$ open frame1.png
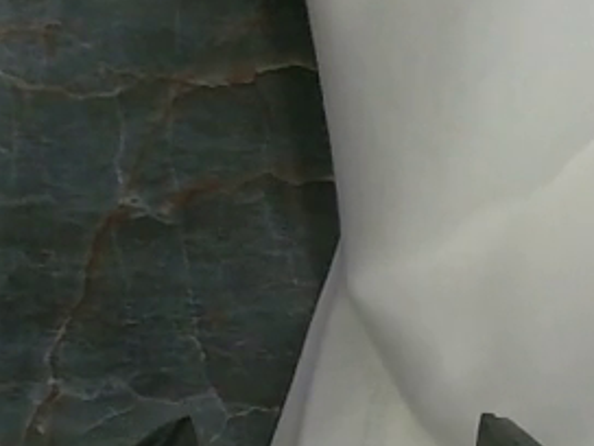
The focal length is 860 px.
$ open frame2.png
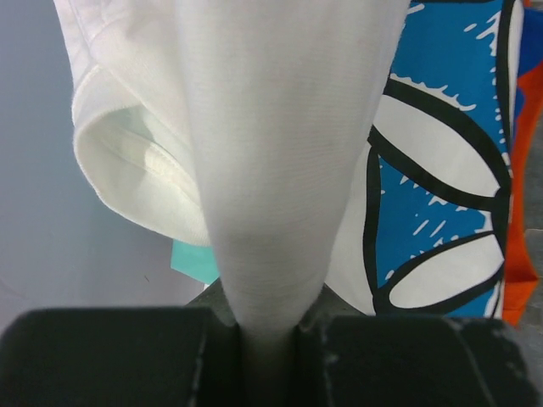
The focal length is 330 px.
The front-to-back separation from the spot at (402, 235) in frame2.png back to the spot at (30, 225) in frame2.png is 32 millimeters.
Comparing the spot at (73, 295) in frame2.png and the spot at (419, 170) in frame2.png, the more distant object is the spot at (73, 295) in frame2.png.
